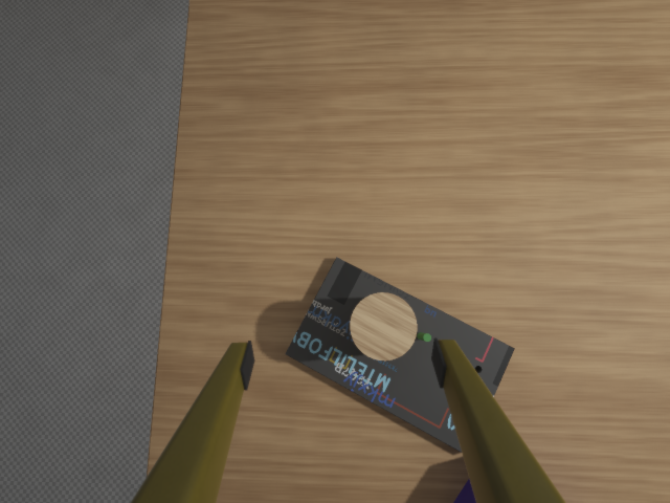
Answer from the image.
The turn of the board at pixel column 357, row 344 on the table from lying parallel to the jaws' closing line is 29 degrees.
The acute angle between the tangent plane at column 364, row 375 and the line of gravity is 90 degrees.
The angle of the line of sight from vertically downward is 11 degrees.
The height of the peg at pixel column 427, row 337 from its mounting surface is 1 in.
